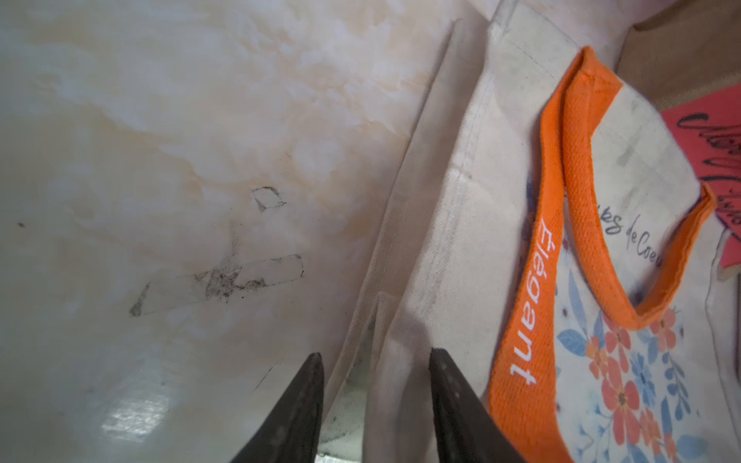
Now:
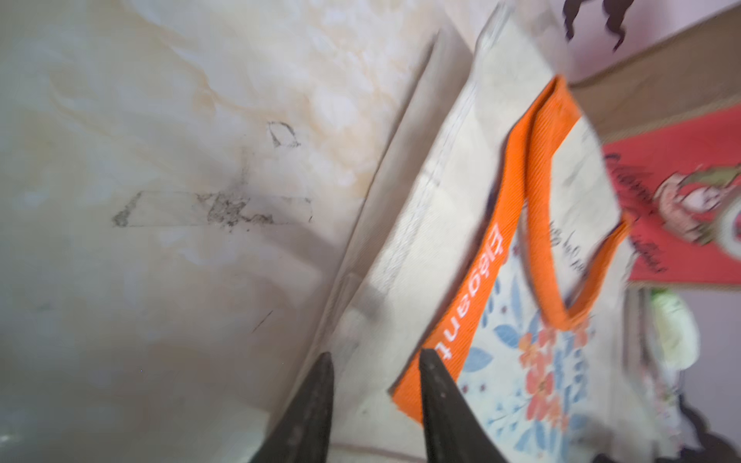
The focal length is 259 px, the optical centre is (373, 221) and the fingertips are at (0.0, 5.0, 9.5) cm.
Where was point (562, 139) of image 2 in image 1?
[602, 113]
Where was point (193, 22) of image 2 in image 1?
[174, 118]
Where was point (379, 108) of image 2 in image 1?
[369, 140]
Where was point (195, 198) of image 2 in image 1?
[193, 278]
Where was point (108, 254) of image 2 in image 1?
[129, 341]
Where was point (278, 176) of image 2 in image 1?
[266, 240]
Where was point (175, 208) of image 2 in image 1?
[177, 291]
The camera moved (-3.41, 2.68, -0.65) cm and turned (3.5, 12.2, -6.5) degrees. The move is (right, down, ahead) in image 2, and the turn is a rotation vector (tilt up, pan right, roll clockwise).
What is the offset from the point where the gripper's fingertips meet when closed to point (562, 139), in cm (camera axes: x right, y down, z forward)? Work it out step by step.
Same point in image 1: (602, 113)
Lens distortion: small
Without the rotation = (602, 113) rotated by (-3.5, -12.2, 6.5) degrees = (523, 164)
Parallax in x = 523 − 562 = -39 px
Pixels from centre = 523 − 373 = 150 px
Depth = (focal length × move right − pixels from centre × move ahead) ÷ parallax = (259 × (-3.41) − 150 × (-0.65)) ÷ (-39) = (-883.19 − (-97.5)) ÷ (-39) = -785.69 ÷ (-39) = 20.1 cm
Right of the camera ≈ 14.6 cm
Down from the camera ≈ -6.0 cm
Offset = (right, down, depth) − fingertips = (14.6, -6.0, 20.1) − (0.0, 5.0, 9.5) = (14.6, -11.0, 10.6) cm
Is that point where the fingertips would close? no
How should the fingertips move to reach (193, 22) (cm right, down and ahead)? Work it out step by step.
Same point in image 1: (174, 118)
Lens distortion: small
Without the rotation = (174, 118) rotated by (-3.5, -12.2, 6.5) degrees = (92, 87)
Parallax in x = 92 − 193 = -101 px
Pixels from centre = 92 − 373 = -281 px
Depth = (focal length × move right − pixels from centre × move ahead) ÷ parallax = (259 × (-3.41) − (-281) × (-0.65)) ÷ (-101) = (-883.19 − 182.65) ÷ (-101) = -1065.84 ÷ (-101) = 10.6 cm
Right of the camera ≈ -7.4 cm
Down from the camera ≈ -7.6 cm
Offset = (right, down, depth) − fingertips = (-7.4, -7.6, 10.6) − (0.0, 5.0, 9.5) = (-7.4, -12.6, 1.1) cm
Is that point where the fingertips would close? no
